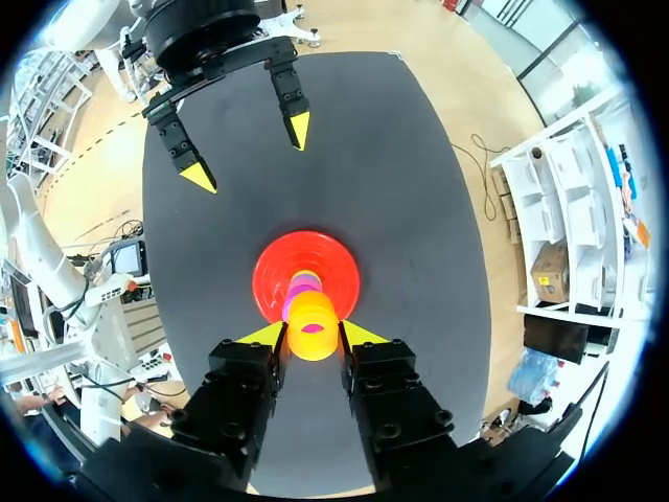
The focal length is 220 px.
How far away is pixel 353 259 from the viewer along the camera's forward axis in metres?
0.365

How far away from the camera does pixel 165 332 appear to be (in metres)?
0.335

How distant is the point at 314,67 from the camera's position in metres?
0.381

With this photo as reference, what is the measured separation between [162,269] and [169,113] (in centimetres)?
32.5

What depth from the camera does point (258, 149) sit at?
365 millimetres

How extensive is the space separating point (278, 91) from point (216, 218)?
26.2 centimetres

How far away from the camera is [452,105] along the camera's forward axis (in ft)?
3.832

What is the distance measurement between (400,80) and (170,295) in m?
0.681

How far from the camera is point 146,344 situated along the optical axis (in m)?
0.421

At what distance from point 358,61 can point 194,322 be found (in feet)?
2.187

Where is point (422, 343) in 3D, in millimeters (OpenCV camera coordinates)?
(195, 191, 364)

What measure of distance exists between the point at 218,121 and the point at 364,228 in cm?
35.7

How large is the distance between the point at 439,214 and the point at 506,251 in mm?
1290

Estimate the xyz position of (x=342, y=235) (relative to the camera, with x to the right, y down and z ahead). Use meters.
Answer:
(0.034, -0.014, 0.366)

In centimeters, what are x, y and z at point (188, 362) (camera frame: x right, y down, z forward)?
(-26.3, 23.4, 33.4)

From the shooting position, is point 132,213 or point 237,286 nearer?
point 237,286

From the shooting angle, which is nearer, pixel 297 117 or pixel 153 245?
pixel 297 117

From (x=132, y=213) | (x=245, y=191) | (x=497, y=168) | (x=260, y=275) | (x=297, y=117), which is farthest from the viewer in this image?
(x=497, y=168)

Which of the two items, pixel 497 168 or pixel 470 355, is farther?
pixel 497 168

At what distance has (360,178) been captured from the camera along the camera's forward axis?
373mm

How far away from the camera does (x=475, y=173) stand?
1141mm

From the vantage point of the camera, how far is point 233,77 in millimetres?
369

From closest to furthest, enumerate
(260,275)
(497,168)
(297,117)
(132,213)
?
(297,117), (260,275), (132,213), (497,168)
